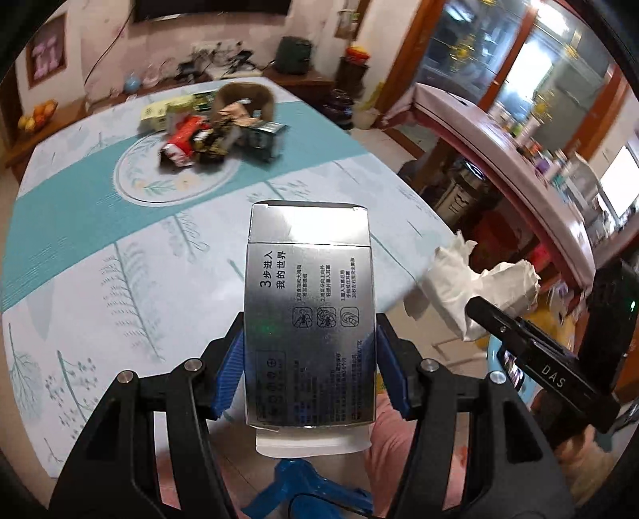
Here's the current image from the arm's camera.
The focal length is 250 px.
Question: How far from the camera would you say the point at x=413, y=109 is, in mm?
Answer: 946 mm.

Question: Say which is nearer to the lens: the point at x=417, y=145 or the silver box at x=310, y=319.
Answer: The silver box at x=310, y=319.

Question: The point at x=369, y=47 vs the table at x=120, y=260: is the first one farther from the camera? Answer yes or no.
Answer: Yes.

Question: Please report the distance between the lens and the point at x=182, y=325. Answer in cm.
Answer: 19.1 cm.

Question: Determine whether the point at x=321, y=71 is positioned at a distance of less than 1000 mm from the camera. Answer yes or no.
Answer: No.

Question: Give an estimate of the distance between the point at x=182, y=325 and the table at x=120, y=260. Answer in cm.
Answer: 10.6 cm.

